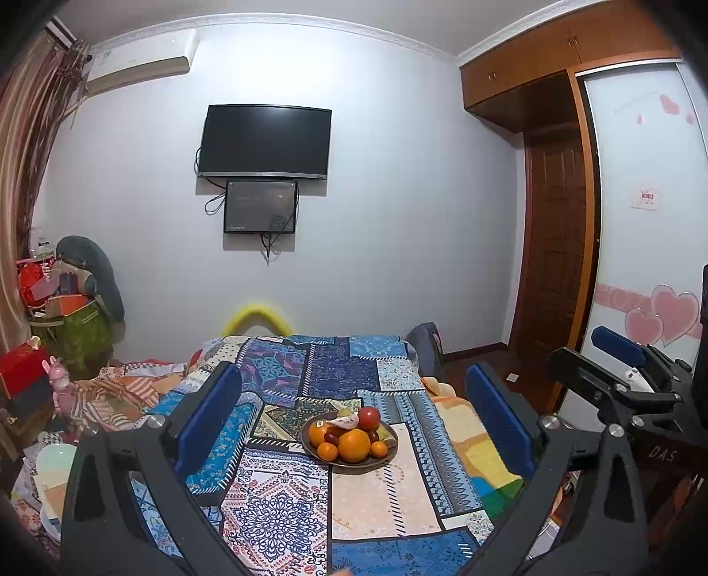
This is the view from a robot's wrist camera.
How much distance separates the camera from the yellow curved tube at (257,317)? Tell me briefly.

1.49 m from the camera.

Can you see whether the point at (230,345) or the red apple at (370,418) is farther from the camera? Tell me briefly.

Looks like the point at (230,345).

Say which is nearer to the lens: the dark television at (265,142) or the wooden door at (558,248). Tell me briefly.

The dark television is closest.

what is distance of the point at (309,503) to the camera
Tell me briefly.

Close to 0.32 m.

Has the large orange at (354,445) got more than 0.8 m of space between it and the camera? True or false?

false

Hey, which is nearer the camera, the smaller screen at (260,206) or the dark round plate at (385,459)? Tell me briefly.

The dark round plate is closer to the camera.

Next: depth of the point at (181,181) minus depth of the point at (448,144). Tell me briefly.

My estimate is -0.47 m.

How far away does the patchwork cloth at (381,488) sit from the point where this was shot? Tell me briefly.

Estimated at 0.37 m.

